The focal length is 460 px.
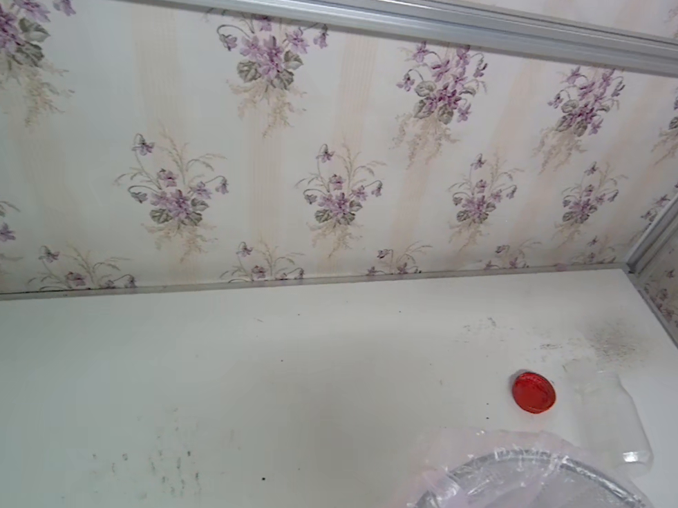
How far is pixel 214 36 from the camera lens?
520mm

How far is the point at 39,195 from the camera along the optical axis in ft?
1.936

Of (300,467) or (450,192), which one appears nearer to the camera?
(300,467)

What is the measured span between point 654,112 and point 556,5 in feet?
0.881

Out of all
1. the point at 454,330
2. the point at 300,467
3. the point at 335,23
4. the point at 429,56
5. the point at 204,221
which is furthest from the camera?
the point at 454,330

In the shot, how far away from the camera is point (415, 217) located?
0.730m

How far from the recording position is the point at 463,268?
2.717 feet

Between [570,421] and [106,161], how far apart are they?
67.8cm

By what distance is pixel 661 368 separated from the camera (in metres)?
0.719

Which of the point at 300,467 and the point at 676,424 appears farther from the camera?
the point at 676,424

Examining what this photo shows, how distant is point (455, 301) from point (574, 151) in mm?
295

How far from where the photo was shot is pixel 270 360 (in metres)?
0.634

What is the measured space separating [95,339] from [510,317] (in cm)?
60.1

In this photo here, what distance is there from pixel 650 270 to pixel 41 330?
105.9 centimetres

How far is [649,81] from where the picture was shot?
0.651m

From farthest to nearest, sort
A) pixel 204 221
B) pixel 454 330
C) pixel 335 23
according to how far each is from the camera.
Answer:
pixel 454 330 > pixel 204 221 > pixel 335 23

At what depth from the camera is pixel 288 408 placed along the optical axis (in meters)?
0.590

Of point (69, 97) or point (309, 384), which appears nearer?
point (69, 97)

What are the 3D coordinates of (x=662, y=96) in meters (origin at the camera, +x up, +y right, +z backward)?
(0.226, 0.496, -0.669)

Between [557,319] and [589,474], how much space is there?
52.7cm

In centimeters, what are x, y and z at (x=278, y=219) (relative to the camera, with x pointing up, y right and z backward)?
(4.2, -7.8, -67.8)

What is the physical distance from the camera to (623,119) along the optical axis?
68.4 centimetres

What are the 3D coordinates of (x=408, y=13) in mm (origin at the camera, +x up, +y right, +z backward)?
(235, 78, -513)
